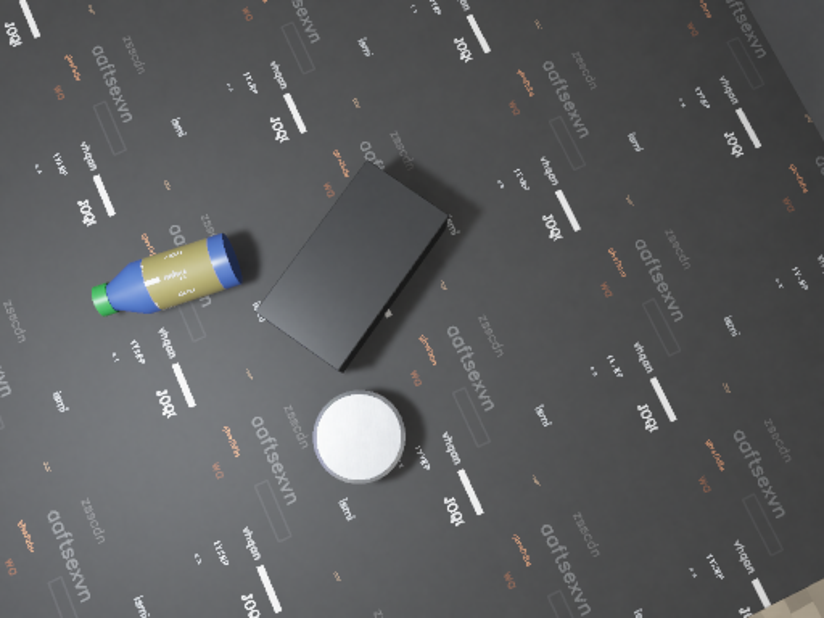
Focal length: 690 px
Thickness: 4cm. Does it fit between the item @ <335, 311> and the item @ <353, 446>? no
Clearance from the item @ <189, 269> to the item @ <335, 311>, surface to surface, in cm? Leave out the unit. 3
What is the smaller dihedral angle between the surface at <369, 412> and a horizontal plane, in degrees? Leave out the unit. 0
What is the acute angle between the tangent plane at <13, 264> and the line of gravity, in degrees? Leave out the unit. 90
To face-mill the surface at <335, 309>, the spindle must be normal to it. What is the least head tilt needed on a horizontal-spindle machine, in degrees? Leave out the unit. 90
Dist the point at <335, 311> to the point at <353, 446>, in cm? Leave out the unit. 12
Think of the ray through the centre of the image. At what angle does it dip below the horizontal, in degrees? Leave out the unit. 82
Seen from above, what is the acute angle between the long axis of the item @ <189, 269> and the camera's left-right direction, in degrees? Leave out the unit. 19
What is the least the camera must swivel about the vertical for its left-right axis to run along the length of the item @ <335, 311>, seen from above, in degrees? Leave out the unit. 55
